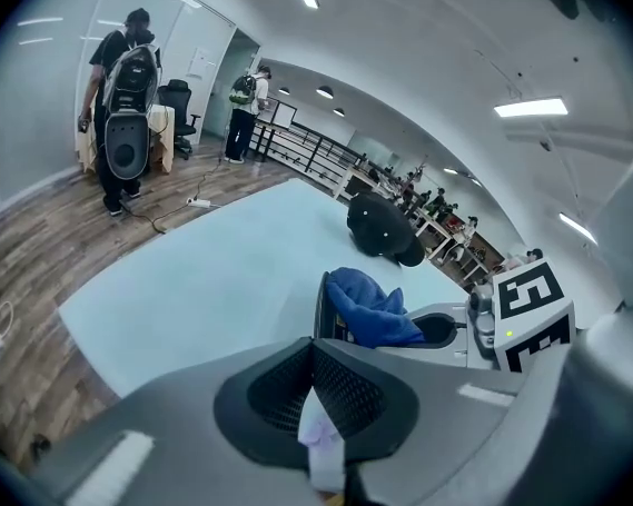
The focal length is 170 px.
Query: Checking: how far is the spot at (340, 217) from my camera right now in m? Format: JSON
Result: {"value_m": 0.584}
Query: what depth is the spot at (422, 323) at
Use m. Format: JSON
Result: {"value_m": 0.178}
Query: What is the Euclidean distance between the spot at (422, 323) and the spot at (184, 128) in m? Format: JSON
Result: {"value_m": 3.023}
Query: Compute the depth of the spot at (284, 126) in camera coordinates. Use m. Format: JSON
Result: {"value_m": 2.658}
